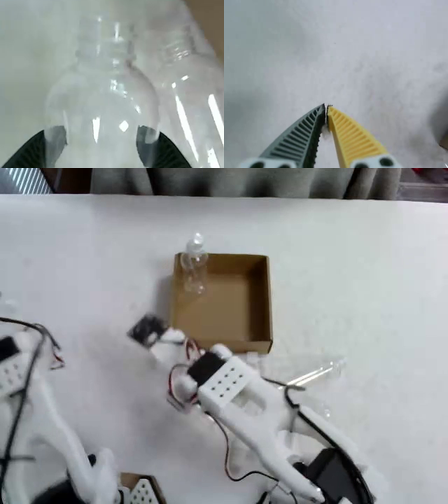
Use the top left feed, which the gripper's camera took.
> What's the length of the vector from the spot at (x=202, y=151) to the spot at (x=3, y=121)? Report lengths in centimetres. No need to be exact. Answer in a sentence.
The distance from the spot at (x=202, y=151) to the spot at (x=3, y=121) is 13 centimeters.
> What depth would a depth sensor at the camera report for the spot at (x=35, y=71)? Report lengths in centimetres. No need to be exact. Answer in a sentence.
The image puts the spot at (x=35, y=71) at a depth of 16 centimeters.
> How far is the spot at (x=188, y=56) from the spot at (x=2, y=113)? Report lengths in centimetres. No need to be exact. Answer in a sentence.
Measured in 3D, the distance from the spot at (x=188, y=56) to the spot at (x=2, y=113) is 12 centimeters.
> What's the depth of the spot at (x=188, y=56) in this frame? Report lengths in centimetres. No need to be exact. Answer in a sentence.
As far as I can tell, the spot at (x=188, y=56) is 16 centimeters from the camera.
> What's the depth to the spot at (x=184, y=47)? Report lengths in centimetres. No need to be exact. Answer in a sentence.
The camera sees the spot at (x=184, y=47) at a depth of 16 centimeters.
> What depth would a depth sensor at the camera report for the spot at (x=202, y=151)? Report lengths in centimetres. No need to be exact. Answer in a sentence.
The z-distance from the camera to the spot at (x=202, y=151) is 17 centimeters.
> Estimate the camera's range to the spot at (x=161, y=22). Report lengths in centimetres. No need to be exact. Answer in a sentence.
From the lens, the spot at (x=161, y=22) is about 16 centimeters away.
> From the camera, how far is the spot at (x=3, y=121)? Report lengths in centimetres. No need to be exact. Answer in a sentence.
The spot at (x=3, y=121) has a depth from the camera of 17 centimeters.
